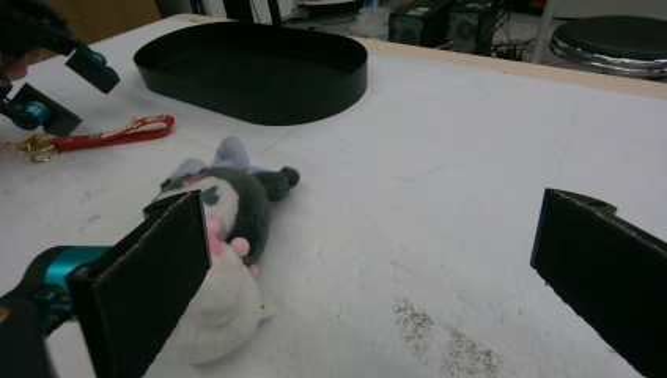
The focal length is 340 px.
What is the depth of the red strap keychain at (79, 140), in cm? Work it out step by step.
Real size ≈ 14.0 cm
Endpoints: (21, 152), (174, 122)
Apparent size = √((174 - 21)² + (152 - 122)²) = 156 px
Depth = focal length × real size / apparent size = 340 × 14.0 / 156 = 30.5 cm
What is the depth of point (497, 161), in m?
0.246
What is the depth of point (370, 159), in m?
0.260
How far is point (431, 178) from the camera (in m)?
0.239
